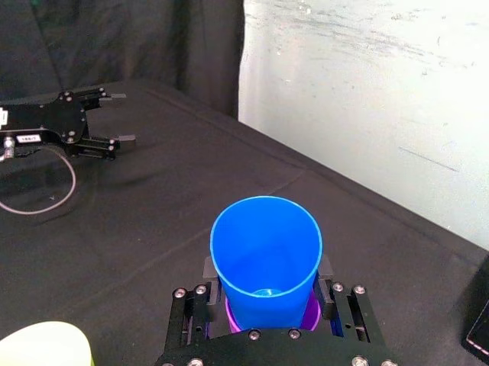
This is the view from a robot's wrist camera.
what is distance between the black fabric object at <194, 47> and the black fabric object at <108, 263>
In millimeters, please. Best guess: 694 mm.
